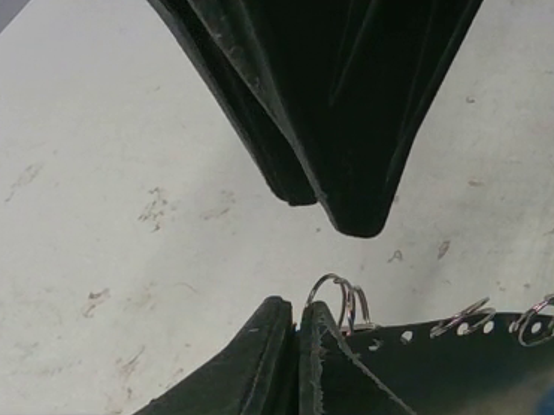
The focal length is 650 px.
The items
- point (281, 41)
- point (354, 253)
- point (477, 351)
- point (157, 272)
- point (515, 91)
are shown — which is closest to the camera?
point (281, 41)

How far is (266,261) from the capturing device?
1.169 ft

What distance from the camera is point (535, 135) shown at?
334 millimetres

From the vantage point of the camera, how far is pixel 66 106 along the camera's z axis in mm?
548

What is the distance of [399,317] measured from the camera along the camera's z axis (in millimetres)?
301

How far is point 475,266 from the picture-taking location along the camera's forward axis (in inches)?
11.85

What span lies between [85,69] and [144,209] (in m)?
0.21

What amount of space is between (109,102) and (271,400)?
46.3 cm

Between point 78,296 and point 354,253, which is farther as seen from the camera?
point 78,296

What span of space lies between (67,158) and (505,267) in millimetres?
341

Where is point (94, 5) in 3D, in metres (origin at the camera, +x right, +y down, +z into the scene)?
(-0.175, -0.195, 0.646)

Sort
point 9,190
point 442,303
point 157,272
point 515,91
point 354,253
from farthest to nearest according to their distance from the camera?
point 9,190
point 157,272
point 515,91
point 354,253
point 442,303

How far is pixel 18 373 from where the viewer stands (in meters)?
0.38

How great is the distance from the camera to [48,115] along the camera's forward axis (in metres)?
0.55

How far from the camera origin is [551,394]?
0.18m

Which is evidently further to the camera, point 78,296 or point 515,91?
point 78,296

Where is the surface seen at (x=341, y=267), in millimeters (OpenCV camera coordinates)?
(34, 31, 333)

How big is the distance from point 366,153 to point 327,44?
0.089 ft

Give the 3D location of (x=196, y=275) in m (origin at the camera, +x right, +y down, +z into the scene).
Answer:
(-0.045, 0.039, 0.371)

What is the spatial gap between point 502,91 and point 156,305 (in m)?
0.23

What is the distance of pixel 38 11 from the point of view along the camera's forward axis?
0.69m

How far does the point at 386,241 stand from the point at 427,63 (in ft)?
0.62

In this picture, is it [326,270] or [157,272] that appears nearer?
[326,270]
